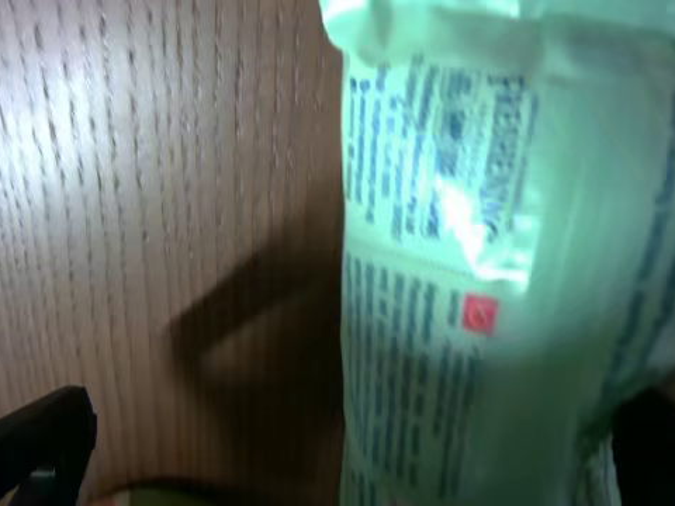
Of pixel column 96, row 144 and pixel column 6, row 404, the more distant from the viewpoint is pixel column 6, row 404.
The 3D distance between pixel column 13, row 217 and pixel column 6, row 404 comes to 5.8 cm.
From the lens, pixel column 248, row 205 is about 10.1 cm away.
